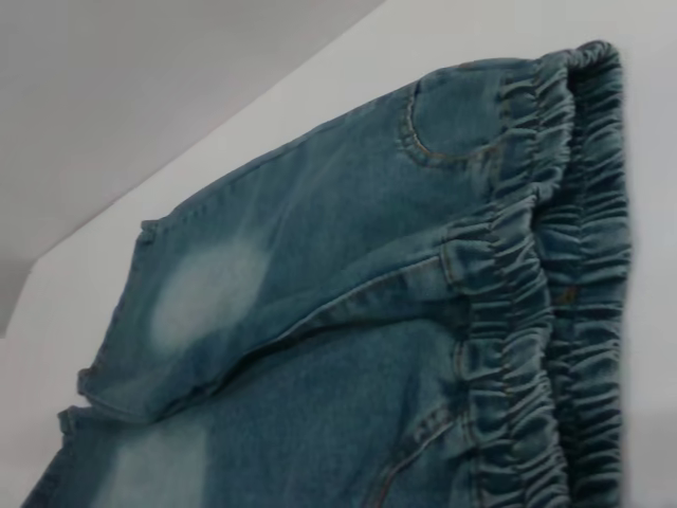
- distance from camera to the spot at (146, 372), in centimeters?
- 50.4 cm.
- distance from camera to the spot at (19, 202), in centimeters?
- 81.6 cm.
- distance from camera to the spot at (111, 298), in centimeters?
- 66.4 cm.
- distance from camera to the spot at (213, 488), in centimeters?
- 38.3 cm.
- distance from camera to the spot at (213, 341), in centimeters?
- 40.5 cm.
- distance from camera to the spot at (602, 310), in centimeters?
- 25.3 cm.
